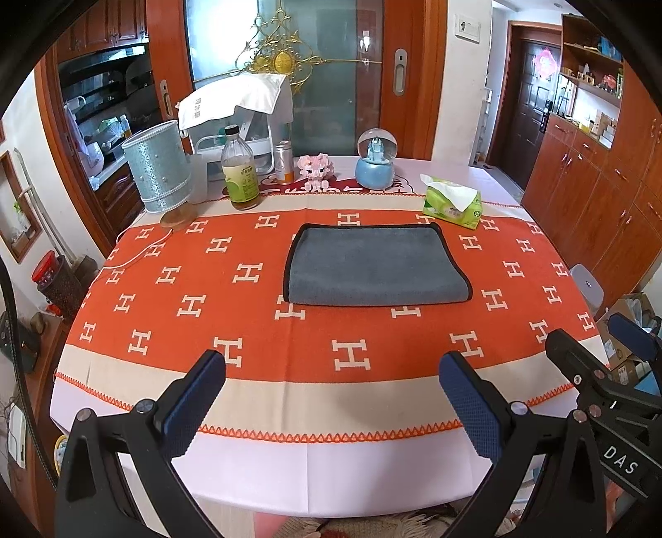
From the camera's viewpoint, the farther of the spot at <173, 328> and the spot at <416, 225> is the spot at <416, 225>.
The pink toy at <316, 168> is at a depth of 583 mm.
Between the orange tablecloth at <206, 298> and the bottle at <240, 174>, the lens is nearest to the orange tablecloth.
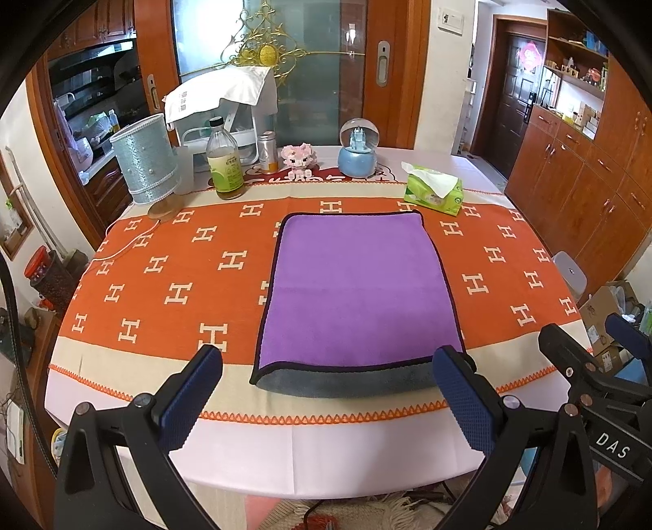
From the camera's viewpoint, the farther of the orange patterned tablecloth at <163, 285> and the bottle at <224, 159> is the bottle.
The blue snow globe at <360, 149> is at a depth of 565 mm.
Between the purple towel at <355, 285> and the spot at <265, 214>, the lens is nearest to the purple towel at <355, 285>.
